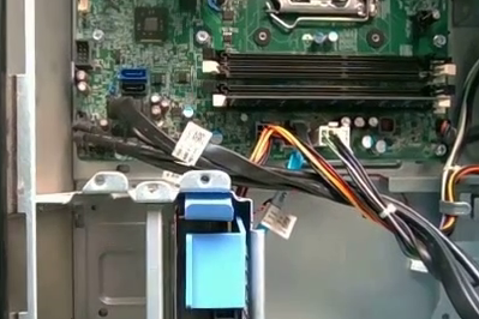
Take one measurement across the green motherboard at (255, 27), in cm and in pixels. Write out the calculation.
Real size ~ 24.2 cm
Endpoints: (77, 24), (448, 31)
Size in the image = sqrt((448 - 77)**2 + (31 - 24)**2) = 371 px
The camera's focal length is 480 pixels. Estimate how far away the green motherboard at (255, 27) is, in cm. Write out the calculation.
Distance from the camera = focal length * real size / size in the image = 480 * 24.2 / 371 = 31.3 cm
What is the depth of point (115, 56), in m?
0.30
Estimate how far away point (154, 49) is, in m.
0.30
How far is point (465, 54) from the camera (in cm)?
32.2
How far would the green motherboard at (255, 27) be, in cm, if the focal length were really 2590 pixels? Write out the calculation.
Distance from the camera = focal length * real size / size in the image = 2590 * 24.2 / 371 = 168.9 cm
